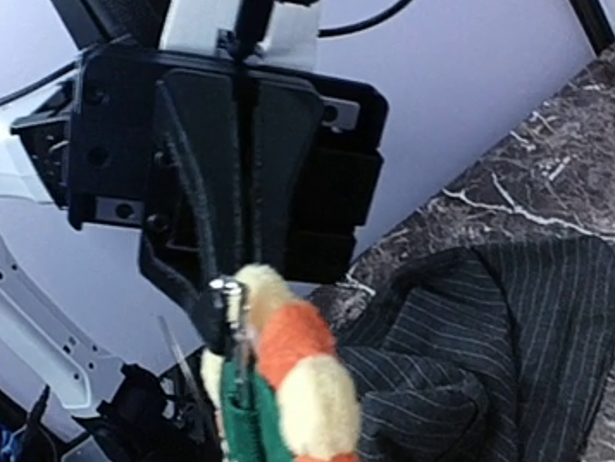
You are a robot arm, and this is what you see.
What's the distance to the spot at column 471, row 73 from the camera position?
About 72.9 centimetres.

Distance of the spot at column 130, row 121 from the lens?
About 17.4 centimetres from the camera.

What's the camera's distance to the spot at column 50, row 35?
Somewhere near 60.7 centimetres.

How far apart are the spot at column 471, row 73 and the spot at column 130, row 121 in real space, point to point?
Just about 63.9 centimetres.

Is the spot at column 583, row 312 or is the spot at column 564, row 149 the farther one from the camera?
The spot at column 564, row 149, I'd say.

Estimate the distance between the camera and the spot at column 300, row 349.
Approximately 9.5 centimetres.

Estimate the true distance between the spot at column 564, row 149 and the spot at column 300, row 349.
That's roughly 62.0 centimetres.

